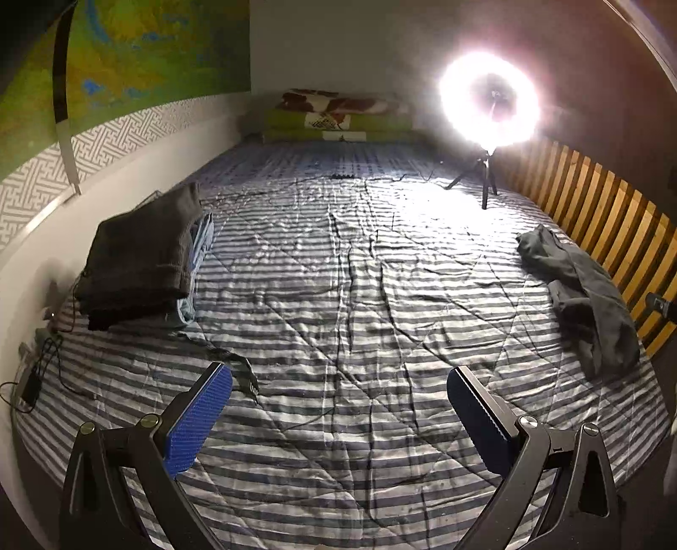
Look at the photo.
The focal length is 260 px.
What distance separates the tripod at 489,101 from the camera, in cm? About 54.8 cm
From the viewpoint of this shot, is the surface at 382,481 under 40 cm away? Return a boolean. True
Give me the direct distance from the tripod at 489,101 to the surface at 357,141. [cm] About 80.5 cm
